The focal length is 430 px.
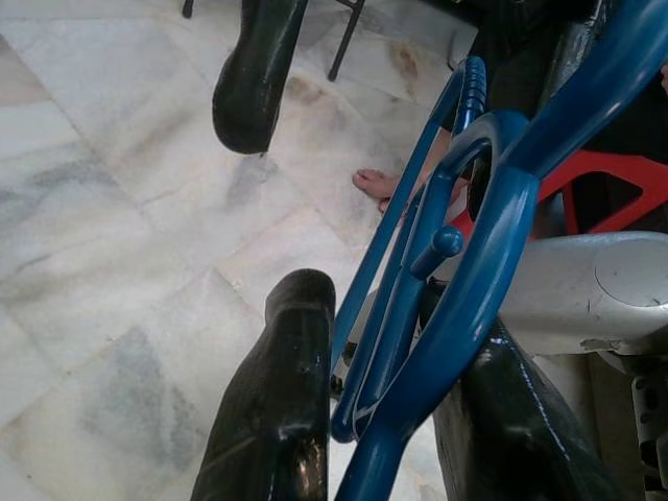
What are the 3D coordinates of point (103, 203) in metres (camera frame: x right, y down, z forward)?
(-0.471, -0.089, 0.853)

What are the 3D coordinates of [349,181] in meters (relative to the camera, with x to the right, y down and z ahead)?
(0.030, -0.163, 1.051)

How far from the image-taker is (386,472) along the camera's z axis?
0.217ft

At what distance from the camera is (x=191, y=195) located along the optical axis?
35.89 inches

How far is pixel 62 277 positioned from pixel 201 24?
2.363 feet

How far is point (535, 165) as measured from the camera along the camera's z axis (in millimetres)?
62

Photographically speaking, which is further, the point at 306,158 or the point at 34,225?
the point at 306,158

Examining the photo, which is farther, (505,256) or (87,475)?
(87,475)

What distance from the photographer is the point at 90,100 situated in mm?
927

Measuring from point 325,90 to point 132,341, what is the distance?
0.783 metres

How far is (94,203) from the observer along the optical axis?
0.848m

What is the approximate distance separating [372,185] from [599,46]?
99.2 cm

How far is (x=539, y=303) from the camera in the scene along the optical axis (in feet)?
0.947

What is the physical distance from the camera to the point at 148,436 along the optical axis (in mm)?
730

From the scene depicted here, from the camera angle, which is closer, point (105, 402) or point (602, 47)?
point (602, 47)

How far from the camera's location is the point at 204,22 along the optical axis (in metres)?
1.094

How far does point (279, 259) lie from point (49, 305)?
43.3cm
